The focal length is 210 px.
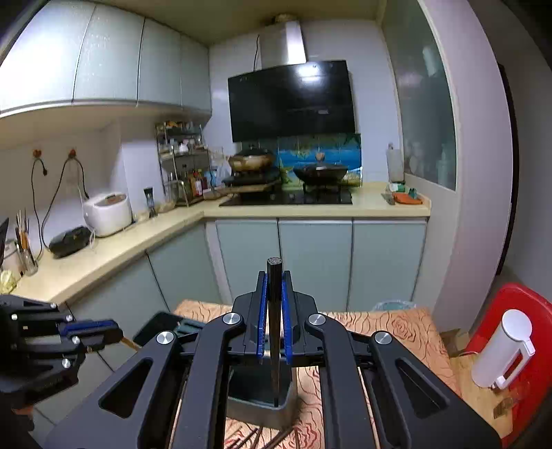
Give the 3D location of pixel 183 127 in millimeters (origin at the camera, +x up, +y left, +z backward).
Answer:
(718, 663, -1320)

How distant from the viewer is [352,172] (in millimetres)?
1388

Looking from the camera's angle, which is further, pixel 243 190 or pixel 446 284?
pixel 243 190

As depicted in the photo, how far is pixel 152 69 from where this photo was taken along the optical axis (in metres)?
0.857

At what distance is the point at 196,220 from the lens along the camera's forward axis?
113.3 centimetres

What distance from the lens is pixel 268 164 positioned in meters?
1.260

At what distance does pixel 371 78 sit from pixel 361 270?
4.223ft

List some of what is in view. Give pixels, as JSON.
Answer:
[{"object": "single dark chopstick", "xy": [275, 311]}]

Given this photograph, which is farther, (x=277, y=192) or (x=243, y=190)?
(x=277, y=192)

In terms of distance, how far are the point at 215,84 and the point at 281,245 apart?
1415 millimetres

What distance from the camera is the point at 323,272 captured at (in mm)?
1078

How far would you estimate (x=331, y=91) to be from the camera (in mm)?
1129

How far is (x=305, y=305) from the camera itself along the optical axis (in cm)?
9.3

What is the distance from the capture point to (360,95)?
46.37 inches

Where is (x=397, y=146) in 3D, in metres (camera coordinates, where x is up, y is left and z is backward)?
(0.553, -0.852, -1.223)

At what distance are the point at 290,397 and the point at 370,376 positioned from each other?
21.4 cm

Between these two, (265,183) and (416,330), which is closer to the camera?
(416,330)

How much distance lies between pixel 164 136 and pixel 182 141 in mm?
158
